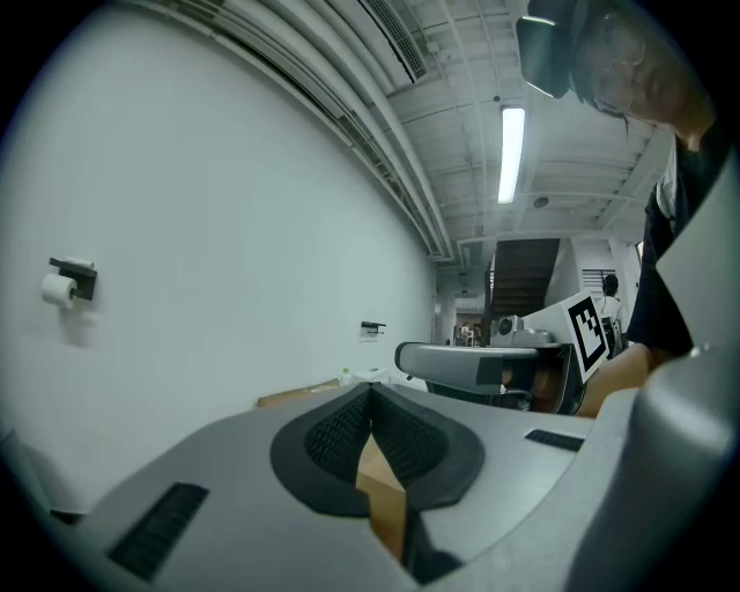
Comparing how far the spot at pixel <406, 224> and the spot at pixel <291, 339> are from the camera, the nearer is the spot at pixel <291, 339>.
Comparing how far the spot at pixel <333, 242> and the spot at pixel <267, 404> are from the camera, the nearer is the spot at pixel <267, 404>.
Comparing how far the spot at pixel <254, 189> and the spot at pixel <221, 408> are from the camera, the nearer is the spot at pixel <221, 408>.
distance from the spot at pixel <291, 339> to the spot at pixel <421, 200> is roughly 2032 mm
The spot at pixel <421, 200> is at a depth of 1915 mm.
